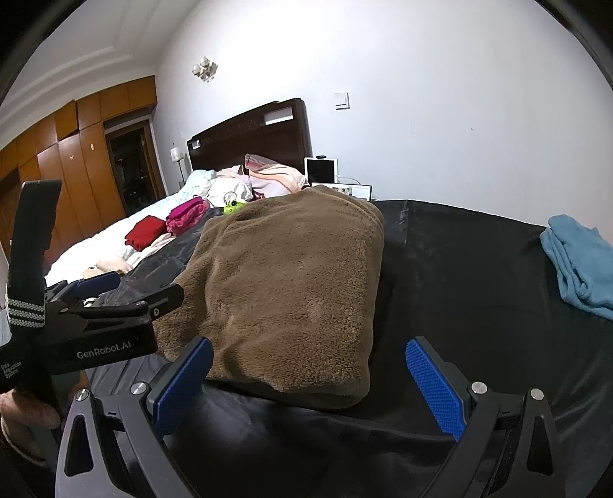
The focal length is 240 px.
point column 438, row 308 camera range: 254 mm.
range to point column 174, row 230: 1023 mm.
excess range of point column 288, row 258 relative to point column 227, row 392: 45 mm.
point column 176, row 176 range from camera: 2816 mm.
